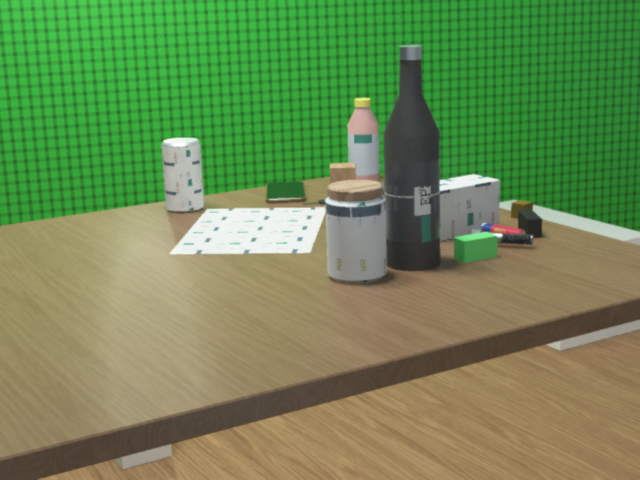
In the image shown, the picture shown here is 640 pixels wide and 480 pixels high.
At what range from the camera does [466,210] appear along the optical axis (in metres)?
1.665

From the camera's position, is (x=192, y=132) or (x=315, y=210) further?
(x=192, y=132)

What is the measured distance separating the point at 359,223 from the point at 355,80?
2.823m

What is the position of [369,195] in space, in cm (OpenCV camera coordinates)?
(6.4, -5.8, 142.7)

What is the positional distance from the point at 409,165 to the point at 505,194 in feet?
10.082

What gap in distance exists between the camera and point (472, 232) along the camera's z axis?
1.612m

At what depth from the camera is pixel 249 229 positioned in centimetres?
176.5

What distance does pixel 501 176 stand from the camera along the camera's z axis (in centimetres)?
444.8

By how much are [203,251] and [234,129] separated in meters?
2.505

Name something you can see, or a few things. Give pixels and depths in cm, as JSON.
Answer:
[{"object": "box", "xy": [467, 205], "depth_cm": 166.4}, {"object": "bottle", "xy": [364, 141], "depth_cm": 207.4}]

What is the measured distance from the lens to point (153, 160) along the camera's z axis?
159.46 inches

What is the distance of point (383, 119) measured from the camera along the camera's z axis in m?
4.255

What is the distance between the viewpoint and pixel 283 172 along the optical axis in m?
4.196

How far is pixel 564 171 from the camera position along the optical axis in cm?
452.0

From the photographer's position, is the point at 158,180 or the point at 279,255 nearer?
the point at 279,255

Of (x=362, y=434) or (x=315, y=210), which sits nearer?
(x=315, y=210)

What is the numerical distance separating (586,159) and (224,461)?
2.289 metres

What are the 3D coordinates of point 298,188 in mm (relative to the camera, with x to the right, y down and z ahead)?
(-40, -95, 2026)
